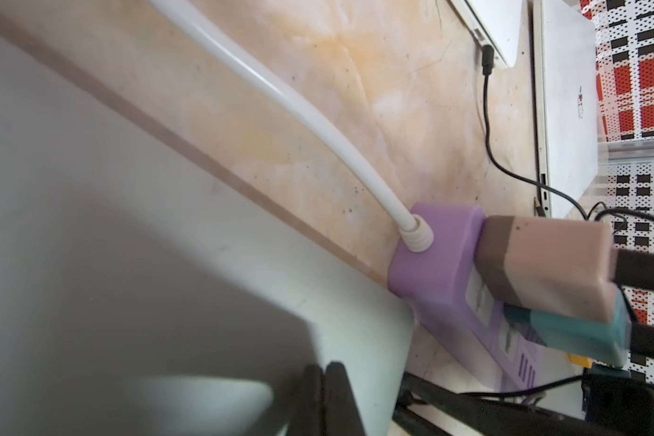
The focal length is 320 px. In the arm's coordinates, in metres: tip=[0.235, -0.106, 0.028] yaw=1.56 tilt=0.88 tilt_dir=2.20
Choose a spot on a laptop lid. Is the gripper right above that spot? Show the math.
Laptop lid: at (63, 216)
Spot straight below the gripper: (310, 375)
Error right in the picture ≈ -0.060 m
Error up in the picture ≈ 0.047 m
Picture right, in the arm's axes = (cos(yaw), sin(yaw)) = (cos(1.56), sin(1.56)) = (0.011, 1.000)
Picture up, in the arm's axes = (-sin(yaw), cos(yaw)) = (-1.000, 0.011)
Move = error right × picture right + error up × picture up = -0.060 × (0.011, 1.000) + 0.047 × (-1.000, 0.011) = (-0.048, -0.059) m
Goal = tip + move = (0.235, -0.106) + (-0.048, -0.059) = (0.187, -0.165) m
Length of the move = √((-0.048)² + (-0.059)²) = 0.076 m
Lined up (within 0.02 m)? 0.076 ≥ 0.02, so no
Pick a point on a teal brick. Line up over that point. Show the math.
Teal brick: at (573, 336)
Spot straight below the gripper: (310, 375)
Error right in the picture ≈ 0.122 m
Error up in the picture ≈ -0.010 m (measured in the arm's xy plane; from this camera angle, the point appears above the landing spot)
Picture right, in the arm's axes = (cos(yaw), sin(yaw)) = (cos(1.56), sin(1.56)) = (0.011, 1.000)
Picture up, in the arm's axes = (-sin(yaw), cos(yaw)) = (-1.000, 0.011)
Move = error right × picture right + error up × picture up = 0.122 × (0.011, 1.000) + (-0.010) × (-1.000, 0.011) = (0.011, 0.122) m
Goal = tip + move = (0.235, -0.106) + (0.011, 0.122) = (0.246, 0.016) m
Length of the move = √(0.011² + 0.122²) = 0.122 m
Lined up before moving (within 0.02 m)? 0.122 ≥ 0.02, so no
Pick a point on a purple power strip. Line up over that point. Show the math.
Purple power strip: at (440, 263)
Spot straight below the gripper: (310, 375)
Error right in the picture ≈ 0.067 m
Error up in the picture ≈ 0.025 m
Picture right, in the arm's axes = (cos(yaw), sin(yaw)) = (cos(1.56), sin(1.56)) = (0.011, 1.000)
Picture up, in the arm's axes = (-sin(yaw), cos(yaw)) = (-1.000, 0.011)
Move = error right × picture right + error up × picture up = 0.067 × (0.011, 1.000) + 0.025 × (-1.000, 0.011) = (-0.024, 0.067) m
Goal = tip + move = (0.235, -0.106) + (-0.024, 0.067) = (0.211, -0.039) m
Length of the move = √((-0.024)² + 0.067²) = 0.071 m
Lined up before moving (within 0.02 m)? 0.071 ≥ 0.02, so no
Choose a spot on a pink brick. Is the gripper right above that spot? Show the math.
Pink brick: at (548, 263)
Spot straight below the gripper: (310, 375)
Error right in the picture ≈ 0.081 m
Error up in the picture ≈ 0.028 m
Picture right, in the arm's axes = (cos(yaw), sin(yaw)) = (cos(1.56), sin(1.56)) = (0.011, 1.000)
Picture up, in the arm's axes = (-sin(yaw), cos(yaw)) = (-1.000, 0.011)
Move = error right × picture right + error up × picture up = 0.081 × (0.011, 1.000) + 0.028 × (-1.000, 0.011) = (-0.027, 0.081) m
Goal = tip + move = (0.235, -0.106) + (-0.027, 0.081) = (0.208, -0.025) m
Length of the move = √((-0.027)² + 0.081²) = 0.085 m
Lined up (within 0.02 m)? 0.085 ≥ 0.02, so no
